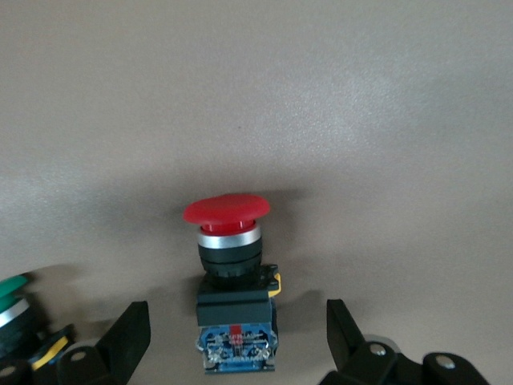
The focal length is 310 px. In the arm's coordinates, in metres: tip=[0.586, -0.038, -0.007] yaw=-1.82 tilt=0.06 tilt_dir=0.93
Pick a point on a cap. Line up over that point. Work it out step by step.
Cap: pixel (226, 210)
Spot straight below the gripper: (237, 306)
Offset right in the image ≈ -0.001 m
Offset up in the image ≈ 0.054 m
Image right, in the arm's axes = (cos(yaw), sin(yaw)) = (cos(-1.82), sin(-1.82)) = (-0.247, -0.969)
Image up, in the arm's axes = (-sin(yaw), cos(yaw)) = (0.969, -0.247)
Move = offset right × image right + offset up × image up = -0.001 × (-0.247, -0.969) + 0.054 × (0.969, -0.247) = (0.053, -0.012) m
Goal = tip + move = (0.586, -0.038) + (0.053, -0.012) = (0.639, -0.050) m
Length of the move = √(0.053² + (-0.012)²) = 0.054 m
Lined up to begin with (within 0.02 m)? 0.054 ≥ 0.02, so no
